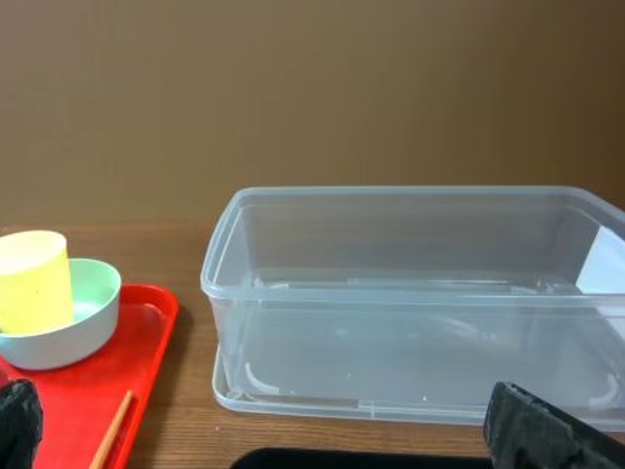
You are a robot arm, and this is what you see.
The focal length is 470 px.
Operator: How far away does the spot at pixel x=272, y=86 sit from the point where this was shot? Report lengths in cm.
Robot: 55.6
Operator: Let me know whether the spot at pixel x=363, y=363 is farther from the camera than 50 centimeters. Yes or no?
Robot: No.
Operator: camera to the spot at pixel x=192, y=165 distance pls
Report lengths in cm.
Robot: 59.5
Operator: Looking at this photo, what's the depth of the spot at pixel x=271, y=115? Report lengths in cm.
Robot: 57.2
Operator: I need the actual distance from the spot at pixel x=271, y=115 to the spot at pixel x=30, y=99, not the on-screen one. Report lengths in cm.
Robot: 30.4
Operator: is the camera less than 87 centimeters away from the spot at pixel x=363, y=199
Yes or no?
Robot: Yes.
